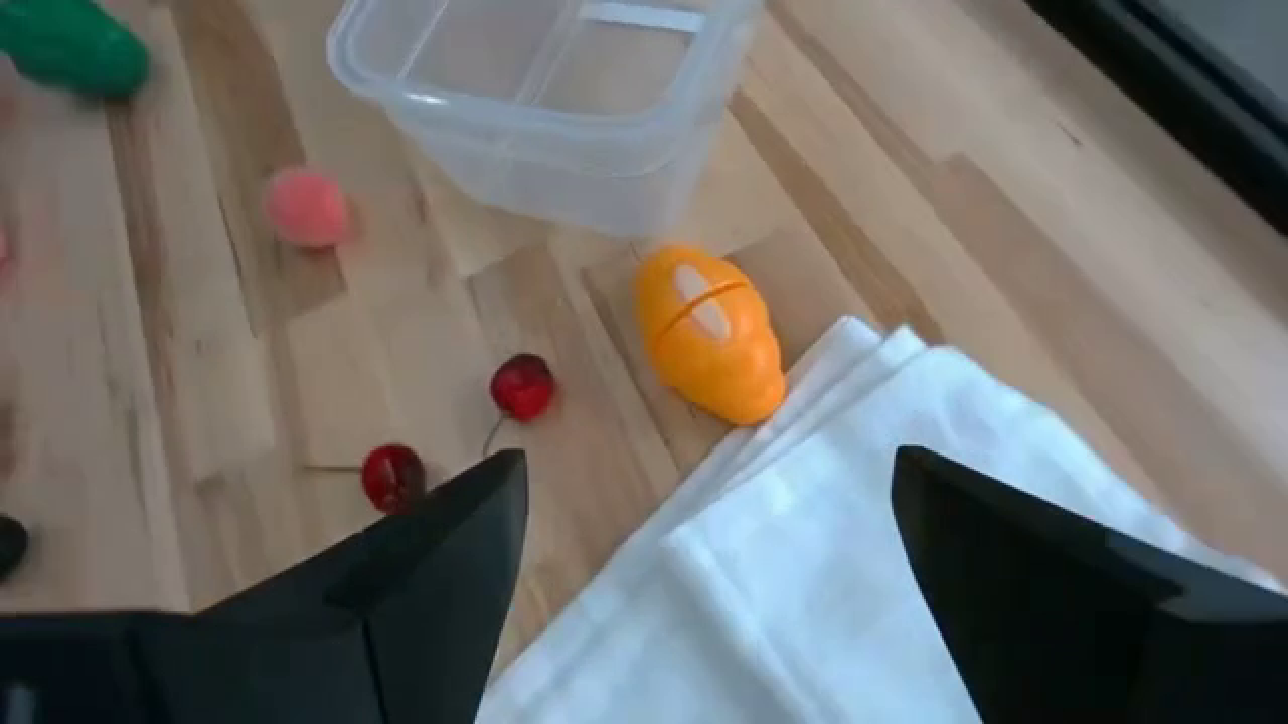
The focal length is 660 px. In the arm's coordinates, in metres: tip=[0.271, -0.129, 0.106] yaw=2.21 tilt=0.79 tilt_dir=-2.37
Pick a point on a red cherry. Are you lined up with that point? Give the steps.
Red cherry: at (520, 389)
Going straight down, the gripper lands at: (734, 562)
Error right in the image ≈ -0.071 m
Error up in the image ≈ 0.058 m
Image right, in the arm's axes = (cos(yaw), sin(yaw)) = (cos(2.21), sin(2.21)) = (-0.597, 0.803)
Image up, in the arm's axes = (-sin(yaw), cos(yaw)) = (-0.803, -0.597)
Move = error right * image right + error up * image up = -0.071 * (-0.597, 0.803) + 0.058 * (-0.803, -0.597) = (-0.004, -0.092) m
Target = tip + move = (0.271, -0.129) + (-0.004, -0.092) = (0.267, -0.221) m
Length of the move = sqrt((-0.004)^2 + (-0.092)^2) = 0.092 m
Lined up (within 0.02 m)? 0.092 >= 0.02, so no
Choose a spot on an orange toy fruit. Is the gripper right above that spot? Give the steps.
Orange toy fruit: at (699, 304)
Going straight down, the gripper lands at: (734, 562)
Error right in the image ≈ -0.006 m
Error up in the image ≈ 0.077 m
Image right, in the arm's axes = (cos(yaw), sin(yaw)) = (cos(2.21), sin(2.21)) = (-0.597, 0.803)
Image up, in the arm's axes = (-sin(yaw), cos(yaw)) = (-0.803, -0.597)
Move = error right * image right + error up * image up = -0.006 * (-0.597, 0.803) + 0.077 * (-0.803, -0.597) = (-0.058, -0.051) m
Target = tip + move = (0.271, -0.129) + (-0.058, -0.051) = (0.213, -0.180) m
Length of the move = sqrt((-0.058)^2 + (-0.051)^2) = 0.077 m
Lined up (within 0.02 m)? 0.077 >= 0.02, so no
